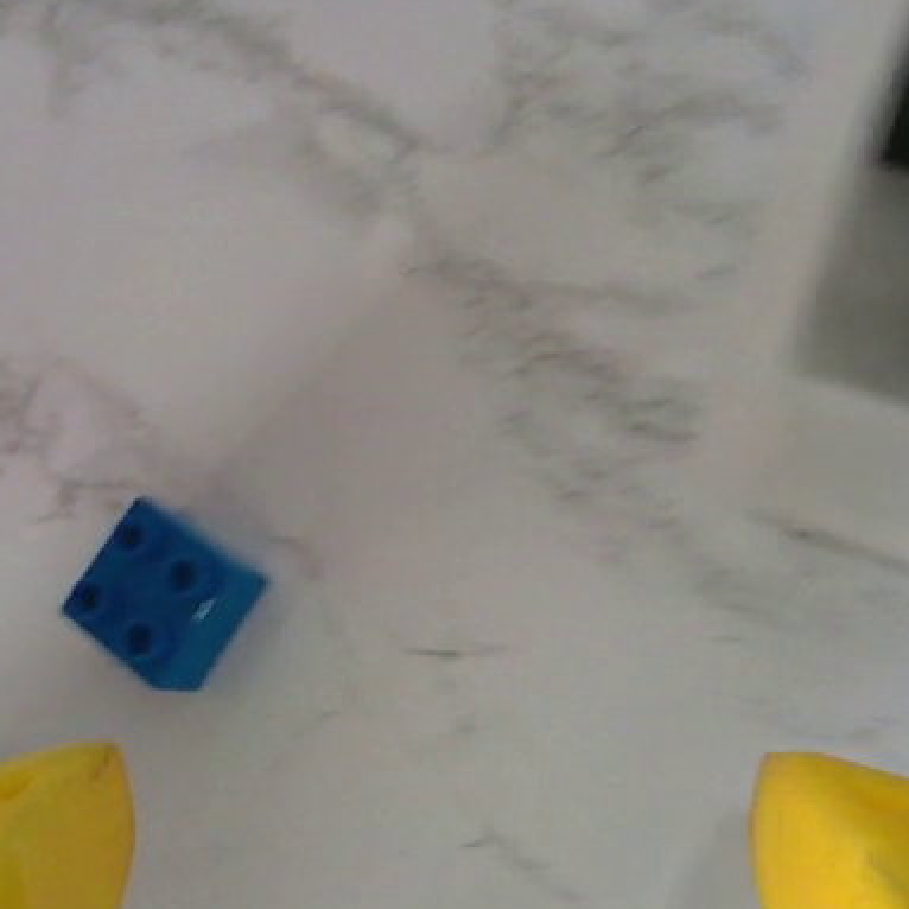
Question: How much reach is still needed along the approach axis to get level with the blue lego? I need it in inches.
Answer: The blue lego: 3.9 inches.

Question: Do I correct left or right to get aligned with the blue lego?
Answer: Pretty sure it's left.

